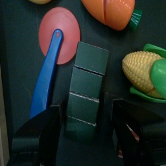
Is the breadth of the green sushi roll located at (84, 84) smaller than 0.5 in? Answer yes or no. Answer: no
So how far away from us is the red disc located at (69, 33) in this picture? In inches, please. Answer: around 5.4 in
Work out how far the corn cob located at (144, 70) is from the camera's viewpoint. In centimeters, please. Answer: around 11.0 cm
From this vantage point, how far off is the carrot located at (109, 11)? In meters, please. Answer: around 0.115 m
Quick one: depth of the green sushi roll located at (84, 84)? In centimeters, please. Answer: around 11.6 cm
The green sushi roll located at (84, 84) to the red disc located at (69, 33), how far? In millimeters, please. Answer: around 58 mm
